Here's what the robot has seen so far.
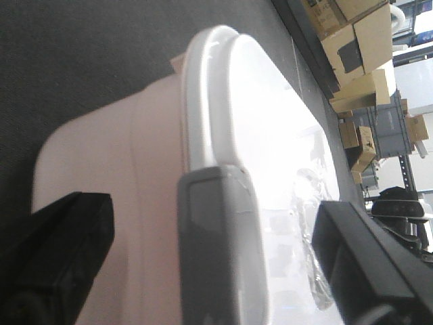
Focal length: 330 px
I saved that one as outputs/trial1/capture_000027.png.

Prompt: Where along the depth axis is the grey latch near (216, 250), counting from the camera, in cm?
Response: About 12.1 centimeters

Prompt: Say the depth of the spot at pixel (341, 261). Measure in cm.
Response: About 9.0 centimeters

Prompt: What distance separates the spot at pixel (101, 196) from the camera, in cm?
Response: About 11.5 centimeters

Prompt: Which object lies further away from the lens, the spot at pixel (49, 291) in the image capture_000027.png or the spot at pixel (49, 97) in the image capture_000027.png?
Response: The spot at pixel (49, 97) in the image capture_000027.png

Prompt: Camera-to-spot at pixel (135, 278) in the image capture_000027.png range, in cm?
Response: About 16.1 centimeters

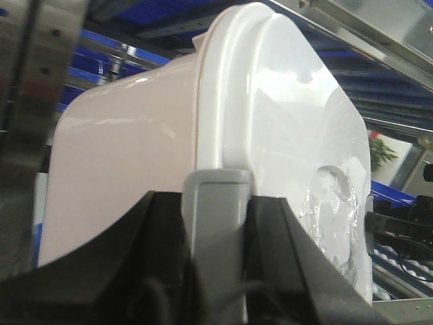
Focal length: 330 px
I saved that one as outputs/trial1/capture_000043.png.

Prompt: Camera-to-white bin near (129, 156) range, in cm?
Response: About 16.1 centimeters

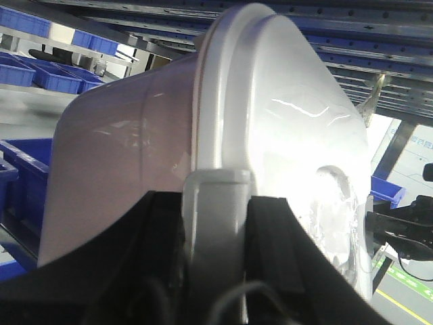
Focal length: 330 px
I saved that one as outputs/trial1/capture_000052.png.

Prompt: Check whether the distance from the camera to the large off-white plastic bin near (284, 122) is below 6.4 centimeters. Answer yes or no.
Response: No

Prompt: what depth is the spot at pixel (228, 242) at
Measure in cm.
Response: About 9.6 centimeters

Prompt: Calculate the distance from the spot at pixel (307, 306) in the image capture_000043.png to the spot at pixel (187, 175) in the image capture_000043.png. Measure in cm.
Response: About 7.6 centimeters

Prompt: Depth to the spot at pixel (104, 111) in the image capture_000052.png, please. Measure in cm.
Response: About 19.0 centimeters

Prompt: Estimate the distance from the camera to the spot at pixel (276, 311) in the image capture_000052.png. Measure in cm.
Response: About 6.6 centimeters

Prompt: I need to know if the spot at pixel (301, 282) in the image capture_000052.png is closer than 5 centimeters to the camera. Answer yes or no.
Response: No

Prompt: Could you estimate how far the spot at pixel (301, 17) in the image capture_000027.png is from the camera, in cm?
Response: About 120.0 centimeters

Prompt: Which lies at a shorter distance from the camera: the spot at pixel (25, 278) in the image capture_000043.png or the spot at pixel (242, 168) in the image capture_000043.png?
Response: The spot at pixel (25, 278) in the image capture_000043.png

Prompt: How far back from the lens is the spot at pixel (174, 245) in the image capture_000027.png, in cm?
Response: About 15.3 centimeters

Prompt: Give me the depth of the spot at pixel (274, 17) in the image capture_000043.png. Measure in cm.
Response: About 14.4 centimeters

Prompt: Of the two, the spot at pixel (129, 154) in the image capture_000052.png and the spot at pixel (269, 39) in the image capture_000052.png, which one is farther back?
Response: The spot at pixel (129, 154) in the image capture_000052.png

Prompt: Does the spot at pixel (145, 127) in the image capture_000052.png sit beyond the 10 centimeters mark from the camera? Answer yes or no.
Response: Yes

